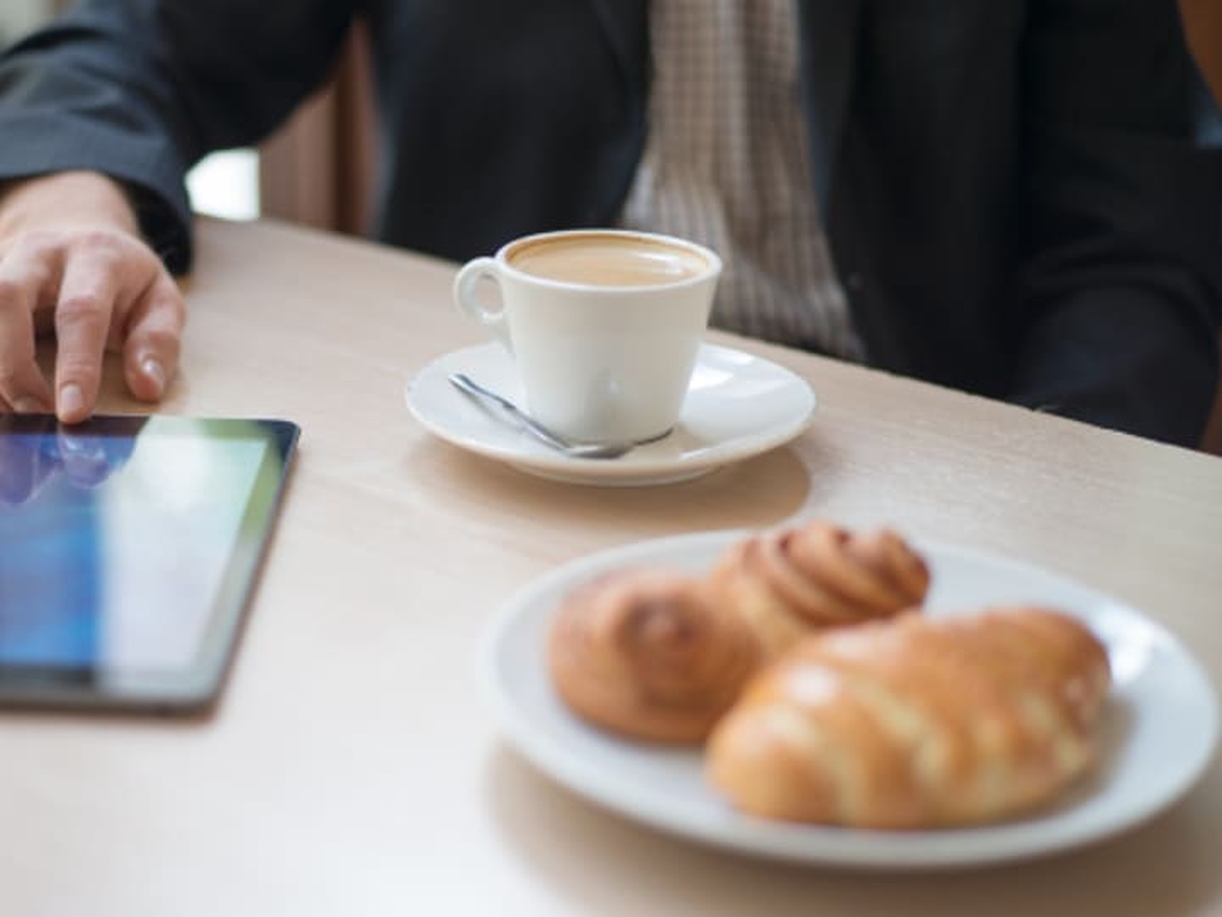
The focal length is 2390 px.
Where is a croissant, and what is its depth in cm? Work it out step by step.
Pixel: (917, 722)
Opposite edges: (706, 759), (1107, 685)
Span in pixels = sqrt((1107 - 706)^2 + (759 - 685)^2) = 408 px
Physical span: about 11.1 cm
Distance from the camera = focal length * physical span / span in pixels = 2390 * 11.1 / 408 = 65.0 cm
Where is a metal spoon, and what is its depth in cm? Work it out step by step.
Pixel: (543, 430)
Opposite edges: (447, 379), (661, 438)
Span in pixels = sqrt((661 - 447)^2 + (438 - 379)^2) = 222 px
Physical span: about 8.5 cm
Distance from the camera = focal length * physical span / span in pixels = 2390 * 8.5 / 222 = 91.5 cm
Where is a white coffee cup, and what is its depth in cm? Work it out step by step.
Pixel: (596, 325)
Opposite edges: (454, 281), (695, 359)
Span in pixels = sqrt((695 - 454)^2 + (359 - 281)^2) = 253 px
Physical span: about 9.5 cm
Distance from the camera = focal length * physical span / span in pixels = 2390 * 9.5 / 253 = 89.7 cm
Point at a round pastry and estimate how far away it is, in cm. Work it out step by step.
Pixel: (818, 579)
Opposite edges: (718, 588), (927, 571)
Span in pixels = sqrt((927 - 718)^2 + (588 - 571)^2) = 210 px
Physical span: about 6.2 cm
Distance from the camera = focal length * physical span / span in pixels = 2390 * 6.2 / 210 = 70.6 cm
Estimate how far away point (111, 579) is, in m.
0.80
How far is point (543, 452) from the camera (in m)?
0.89
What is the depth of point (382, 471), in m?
0.91
